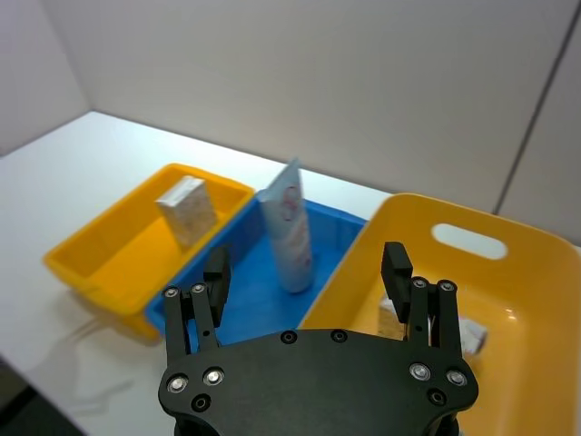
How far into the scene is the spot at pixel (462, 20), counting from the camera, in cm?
39.3 centimeters
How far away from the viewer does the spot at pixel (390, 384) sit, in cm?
10.3 centimeters
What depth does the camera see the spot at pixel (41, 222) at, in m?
0.623 meters
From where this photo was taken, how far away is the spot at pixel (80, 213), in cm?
63.4 centimeters
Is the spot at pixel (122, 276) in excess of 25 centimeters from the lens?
yes
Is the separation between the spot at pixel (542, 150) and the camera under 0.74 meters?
yes
